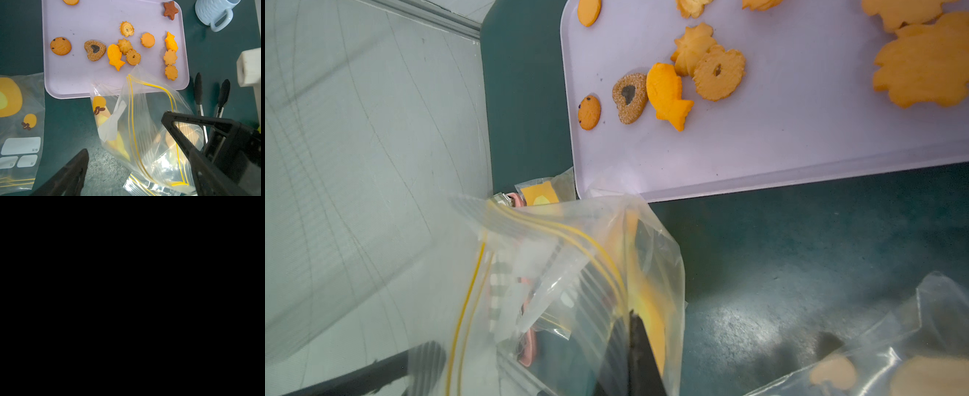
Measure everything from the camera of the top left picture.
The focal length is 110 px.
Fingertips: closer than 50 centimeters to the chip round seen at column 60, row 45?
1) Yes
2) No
1
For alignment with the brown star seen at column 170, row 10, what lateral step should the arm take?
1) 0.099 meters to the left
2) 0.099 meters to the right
2
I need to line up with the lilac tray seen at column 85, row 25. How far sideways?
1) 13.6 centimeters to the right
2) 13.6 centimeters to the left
2
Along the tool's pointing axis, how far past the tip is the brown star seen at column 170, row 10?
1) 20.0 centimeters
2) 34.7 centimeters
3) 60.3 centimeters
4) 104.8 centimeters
2
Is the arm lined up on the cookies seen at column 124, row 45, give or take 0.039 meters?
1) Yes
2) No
2
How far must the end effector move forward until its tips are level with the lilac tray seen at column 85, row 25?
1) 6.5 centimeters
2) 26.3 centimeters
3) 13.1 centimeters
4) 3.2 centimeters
2
